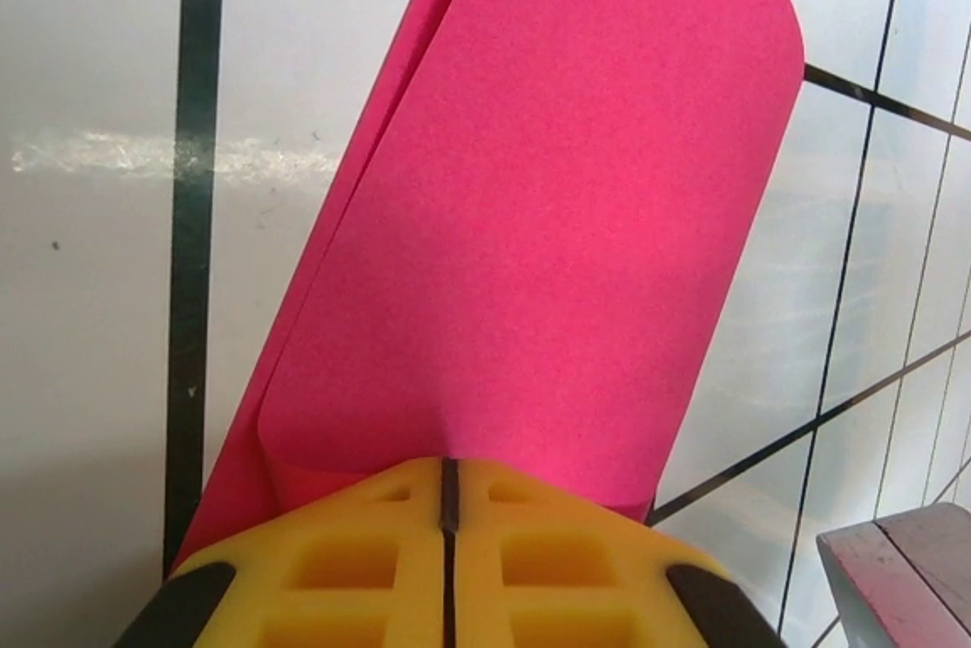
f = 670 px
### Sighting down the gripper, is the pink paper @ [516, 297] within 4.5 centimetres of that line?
yep

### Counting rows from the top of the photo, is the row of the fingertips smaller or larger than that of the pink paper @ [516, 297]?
larger

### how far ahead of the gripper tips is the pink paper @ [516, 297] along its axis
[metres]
roughly 0.015 metres

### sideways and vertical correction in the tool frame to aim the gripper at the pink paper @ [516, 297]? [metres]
0.010 metres to the right / 0.023 metres up

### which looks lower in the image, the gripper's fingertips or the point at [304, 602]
the point at [304, 602]

